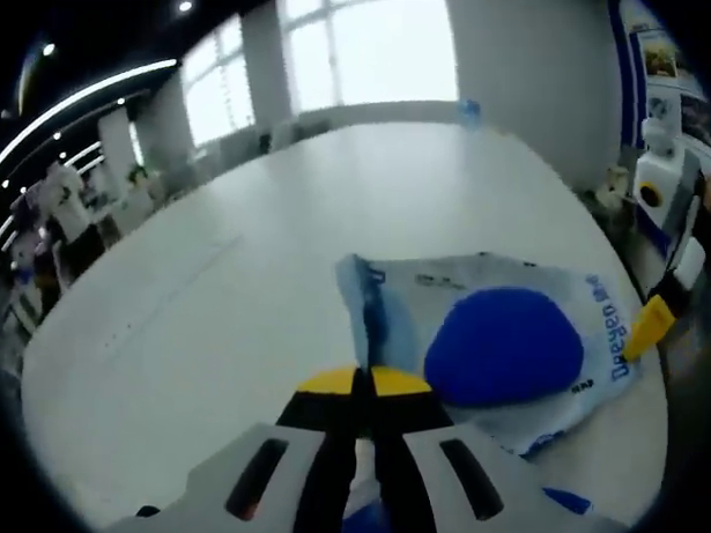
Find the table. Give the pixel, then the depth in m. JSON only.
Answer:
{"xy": [213, 303], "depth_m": 0.237}

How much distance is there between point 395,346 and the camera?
0.125 metres

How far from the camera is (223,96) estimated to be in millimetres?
2501

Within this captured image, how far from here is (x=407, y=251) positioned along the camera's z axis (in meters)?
0.267

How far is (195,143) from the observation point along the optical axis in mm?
3230

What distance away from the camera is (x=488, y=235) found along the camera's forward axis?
274mm

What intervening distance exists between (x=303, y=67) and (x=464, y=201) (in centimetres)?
265.1

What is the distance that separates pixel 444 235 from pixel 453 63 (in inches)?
83.26

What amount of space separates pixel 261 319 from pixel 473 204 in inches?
13.34

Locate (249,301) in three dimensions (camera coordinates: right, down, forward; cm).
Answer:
(-10.9, 3.6, 23.3)

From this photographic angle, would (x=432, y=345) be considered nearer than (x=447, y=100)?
Yes

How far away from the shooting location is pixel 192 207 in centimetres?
56.6

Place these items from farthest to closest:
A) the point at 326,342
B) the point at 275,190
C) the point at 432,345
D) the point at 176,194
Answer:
the point at 176,194 → the point at 275,190 → the point at 326,342 → the point at 432,345

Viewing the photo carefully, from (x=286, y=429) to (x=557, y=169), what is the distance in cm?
248.1

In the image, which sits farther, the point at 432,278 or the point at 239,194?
the point at 239,194

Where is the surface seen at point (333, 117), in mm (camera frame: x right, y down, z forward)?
(-233, -1524, 2176)

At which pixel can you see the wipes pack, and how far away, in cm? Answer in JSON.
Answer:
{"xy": [502, 346], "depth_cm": 10.9}

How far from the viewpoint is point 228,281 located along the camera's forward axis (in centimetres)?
26.5

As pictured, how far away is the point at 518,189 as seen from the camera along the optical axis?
390mm
